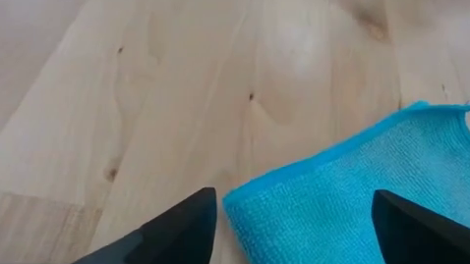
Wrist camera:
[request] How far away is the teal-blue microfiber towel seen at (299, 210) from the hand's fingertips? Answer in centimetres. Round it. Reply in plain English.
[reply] roughly 3 centimeters
